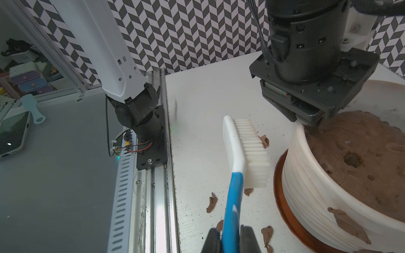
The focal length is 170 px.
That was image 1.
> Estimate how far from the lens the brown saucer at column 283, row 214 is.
~275 mm
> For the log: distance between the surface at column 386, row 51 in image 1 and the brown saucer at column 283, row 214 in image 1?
~585 mm
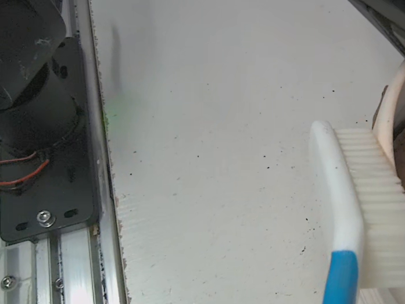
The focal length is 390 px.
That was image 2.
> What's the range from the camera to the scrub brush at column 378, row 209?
~117 mm
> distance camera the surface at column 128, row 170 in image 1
~396 mm
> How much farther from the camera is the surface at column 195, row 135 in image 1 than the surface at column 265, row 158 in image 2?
71 mm
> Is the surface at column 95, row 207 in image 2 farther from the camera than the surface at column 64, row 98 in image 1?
No
